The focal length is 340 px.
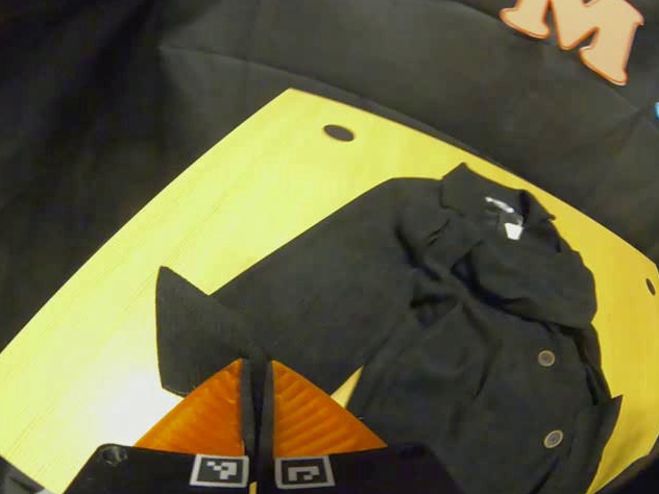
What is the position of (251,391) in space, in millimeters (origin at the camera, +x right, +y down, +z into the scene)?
(-26, 62, 111)

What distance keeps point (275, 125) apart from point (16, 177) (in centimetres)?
47.2

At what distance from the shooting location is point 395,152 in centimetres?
47.9

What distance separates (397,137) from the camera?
20.58 inches

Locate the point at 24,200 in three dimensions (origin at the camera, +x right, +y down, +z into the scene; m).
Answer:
(-0.549, -0.088, 0.406)

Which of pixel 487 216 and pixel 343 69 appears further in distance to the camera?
pixel 343 69

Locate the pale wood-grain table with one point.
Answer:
(179,264)

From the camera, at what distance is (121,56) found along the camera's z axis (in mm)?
499

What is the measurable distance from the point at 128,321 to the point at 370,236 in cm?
23.3

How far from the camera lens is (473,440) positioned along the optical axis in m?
0.199

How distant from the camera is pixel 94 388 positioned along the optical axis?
0.162m

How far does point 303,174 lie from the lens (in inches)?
14.88

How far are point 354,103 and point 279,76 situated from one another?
19.6 cm

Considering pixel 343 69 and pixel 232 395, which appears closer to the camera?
pixel 232 395

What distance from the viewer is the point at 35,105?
13.51 inches

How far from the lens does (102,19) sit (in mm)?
375

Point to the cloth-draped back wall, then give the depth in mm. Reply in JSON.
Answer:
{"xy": [33, 54], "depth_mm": 275}

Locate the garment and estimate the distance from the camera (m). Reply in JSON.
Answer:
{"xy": [481, 337], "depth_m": 0.268}

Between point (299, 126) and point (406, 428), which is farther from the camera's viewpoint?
point (299, 126)

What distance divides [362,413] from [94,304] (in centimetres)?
21.7
